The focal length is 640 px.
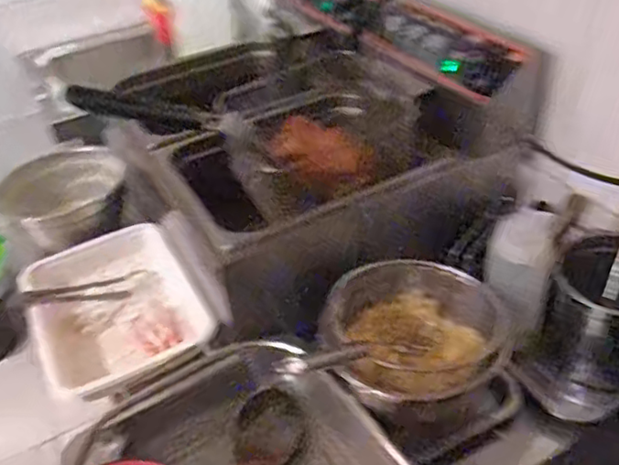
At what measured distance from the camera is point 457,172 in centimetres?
77.5

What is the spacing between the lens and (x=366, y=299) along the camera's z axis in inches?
28.43

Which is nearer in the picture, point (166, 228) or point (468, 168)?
point (468, 168)

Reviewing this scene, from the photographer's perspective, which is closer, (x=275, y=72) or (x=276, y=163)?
(x=276, y=163)

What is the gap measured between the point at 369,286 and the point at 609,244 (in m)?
0.27

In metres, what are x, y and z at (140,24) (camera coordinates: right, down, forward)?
(-0.471, -0.580, 1.781)

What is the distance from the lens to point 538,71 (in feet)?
2.57

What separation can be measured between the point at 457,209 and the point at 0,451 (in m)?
1.68

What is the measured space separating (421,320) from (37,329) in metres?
0.47

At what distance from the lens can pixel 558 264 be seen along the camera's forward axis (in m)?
0.71

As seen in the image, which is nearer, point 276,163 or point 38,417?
point 276,163

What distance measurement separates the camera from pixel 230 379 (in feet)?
2.41

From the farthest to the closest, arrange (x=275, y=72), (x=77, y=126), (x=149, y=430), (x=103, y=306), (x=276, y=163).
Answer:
(x=77, y=126) > (x=275, y=72) > (x=103, y=306) > (x=276, y=163) > (x=149, y=430)

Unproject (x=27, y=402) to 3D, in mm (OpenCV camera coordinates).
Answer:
(-832, 502, 1888)

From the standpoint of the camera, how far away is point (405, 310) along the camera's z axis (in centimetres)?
73.4

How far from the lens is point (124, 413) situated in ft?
2.27

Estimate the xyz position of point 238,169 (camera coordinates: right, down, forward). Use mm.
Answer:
(-90, -80, 813)

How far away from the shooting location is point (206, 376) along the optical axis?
730 millimetres

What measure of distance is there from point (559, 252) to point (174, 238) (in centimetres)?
48.6

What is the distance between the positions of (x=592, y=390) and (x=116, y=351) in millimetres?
583

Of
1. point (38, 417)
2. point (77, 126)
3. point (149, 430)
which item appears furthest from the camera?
point (38, 417)

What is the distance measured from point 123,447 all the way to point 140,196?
43.9 centimetres

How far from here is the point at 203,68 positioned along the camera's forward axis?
105.1 cm
